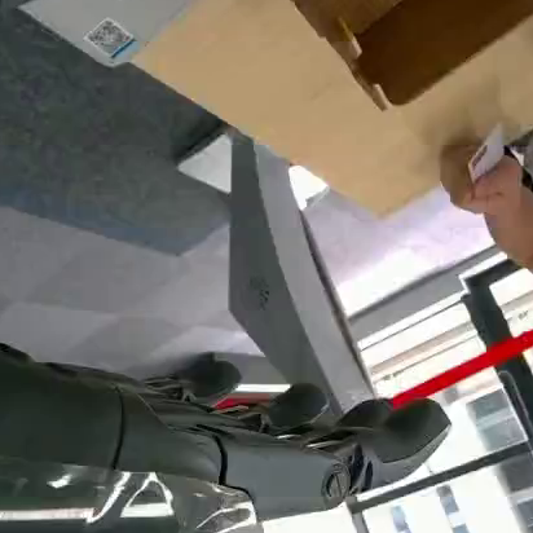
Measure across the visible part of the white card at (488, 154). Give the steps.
Physical size ≈ 6.5 cm
Endpoints: (471, 178), (503, 135)
Size in pixels = sqrt((503 - 471)^2 + (178 - 135)^2) = 54 px
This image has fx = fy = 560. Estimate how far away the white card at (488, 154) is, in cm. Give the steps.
Depth = focal length * physical size / size in pixels = 560 * 6.5 / 54 = 67.4 cm
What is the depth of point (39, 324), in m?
2.401
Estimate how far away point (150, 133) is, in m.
1.583
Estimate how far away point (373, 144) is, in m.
0.609
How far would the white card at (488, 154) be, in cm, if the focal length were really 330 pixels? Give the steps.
Depth = focal length * physical size / size in pixels = 330 * 6.5 / 54 = 39.7 cm
